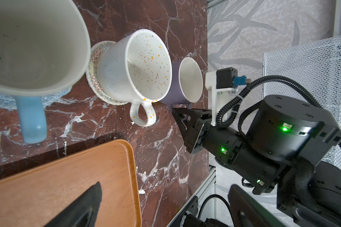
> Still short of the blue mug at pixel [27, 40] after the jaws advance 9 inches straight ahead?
no
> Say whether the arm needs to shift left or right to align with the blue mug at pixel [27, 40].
left
